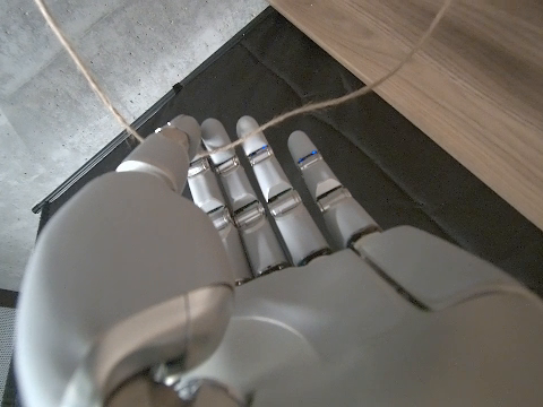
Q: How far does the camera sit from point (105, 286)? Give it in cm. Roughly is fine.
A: 4 cm
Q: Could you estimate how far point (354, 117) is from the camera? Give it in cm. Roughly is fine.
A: 46 cm
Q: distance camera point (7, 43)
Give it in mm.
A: 554 mm
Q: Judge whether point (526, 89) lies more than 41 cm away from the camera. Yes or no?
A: No
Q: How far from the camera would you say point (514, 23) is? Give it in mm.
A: 239 mm
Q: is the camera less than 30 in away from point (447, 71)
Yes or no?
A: Yes
